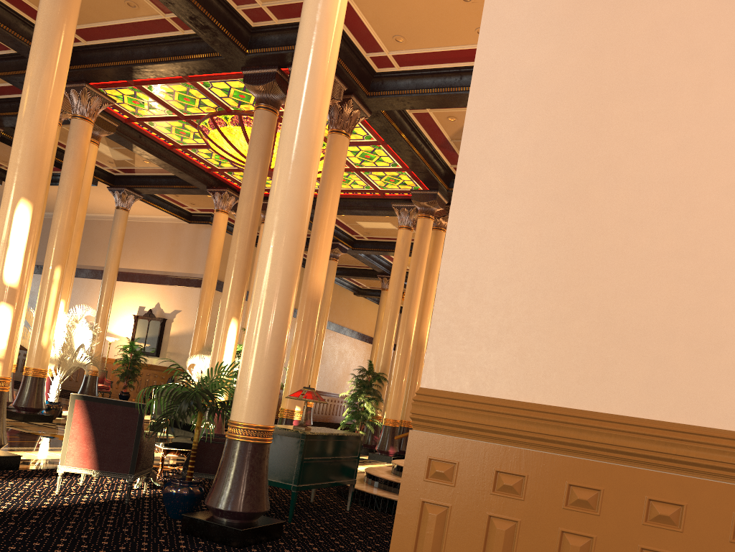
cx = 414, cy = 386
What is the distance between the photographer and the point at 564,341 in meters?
2.70

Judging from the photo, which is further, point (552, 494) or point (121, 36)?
point (121, 36)

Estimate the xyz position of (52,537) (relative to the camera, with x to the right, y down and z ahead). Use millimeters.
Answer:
(-2469, 1022, 4258)

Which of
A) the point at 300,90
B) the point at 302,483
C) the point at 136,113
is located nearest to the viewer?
the point at 300,90

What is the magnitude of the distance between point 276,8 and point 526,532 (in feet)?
27.4

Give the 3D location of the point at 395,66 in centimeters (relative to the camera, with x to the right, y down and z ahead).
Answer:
(-39, -474, 924)

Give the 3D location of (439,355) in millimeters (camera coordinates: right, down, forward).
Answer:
(105, -148, 2906)

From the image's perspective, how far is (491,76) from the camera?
2.94 m

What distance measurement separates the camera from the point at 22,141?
619cm

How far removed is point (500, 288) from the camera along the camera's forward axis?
283cm

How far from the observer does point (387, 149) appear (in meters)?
12.2

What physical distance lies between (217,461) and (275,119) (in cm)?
585

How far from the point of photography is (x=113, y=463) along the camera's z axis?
5.55 m

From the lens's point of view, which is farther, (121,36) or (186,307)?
(186,307)

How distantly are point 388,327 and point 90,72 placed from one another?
7442 mm

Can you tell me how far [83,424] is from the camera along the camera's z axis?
217 inches

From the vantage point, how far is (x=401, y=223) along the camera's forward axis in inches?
577

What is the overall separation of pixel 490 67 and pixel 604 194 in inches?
33.9

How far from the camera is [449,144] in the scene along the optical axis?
11695 millimetres

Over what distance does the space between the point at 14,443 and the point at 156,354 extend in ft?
42.8

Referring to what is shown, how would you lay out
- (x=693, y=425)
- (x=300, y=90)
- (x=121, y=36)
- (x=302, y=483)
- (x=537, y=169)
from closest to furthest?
(x=693, y=425), (x=537, y=169), (x=300, y=90), (x=302, y=483), (x=121, y=36)

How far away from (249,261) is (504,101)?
7.21m
